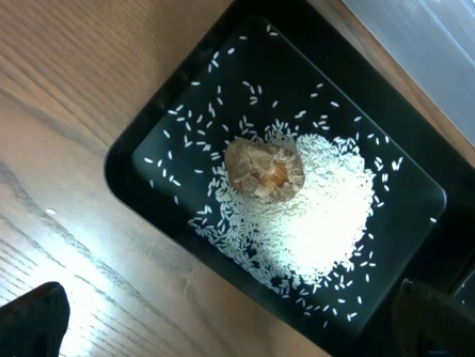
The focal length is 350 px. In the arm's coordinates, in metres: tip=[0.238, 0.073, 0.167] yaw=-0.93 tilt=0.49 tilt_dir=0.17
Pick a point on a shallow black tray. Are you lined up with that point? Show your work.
Shallow black tray: pixel (299, 58)
Where the gripper would land: (176, 214)
Offset right in the picture ≈ 0.098 m
Offset up in the picture ≈ 0.125 m
Picture right, in the arm's axes = (cos(yaw), sin(yaw)) = (cos(-0.93), sin(-0.93)) = (0.598, -0.802)
Picture up, in the arm's axes = (-sin(yaw), cos(yaw)) = (0.802, 0.598)
Move = offset right · picture right + offset up · picture up = 0.098 · (0.598, -0.802) + 0.125 · (0.802, 0.598) = (0.159, -0.004) m
Goal = tip + move = (0.238, 0.073) + (0.159, -0.004) = (0.397, 0.069) m
Length of the move = √(0.159² + (-0.004)²) = 0.159 m
Lined up (within 0.02 m)? 0.159 ≥ 0.02, so no
